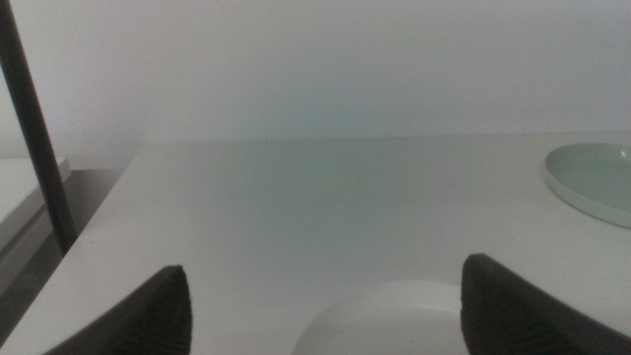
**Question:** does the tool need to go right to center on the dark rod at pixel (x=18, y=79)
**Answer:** No

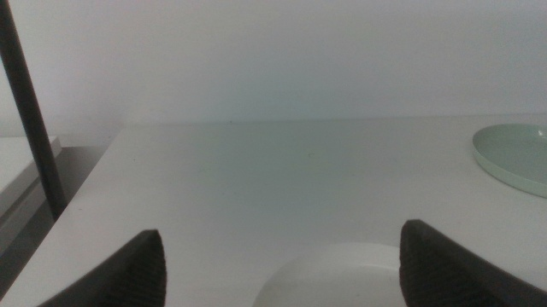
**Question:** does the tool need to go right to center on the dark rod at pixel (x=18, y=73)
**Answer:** No

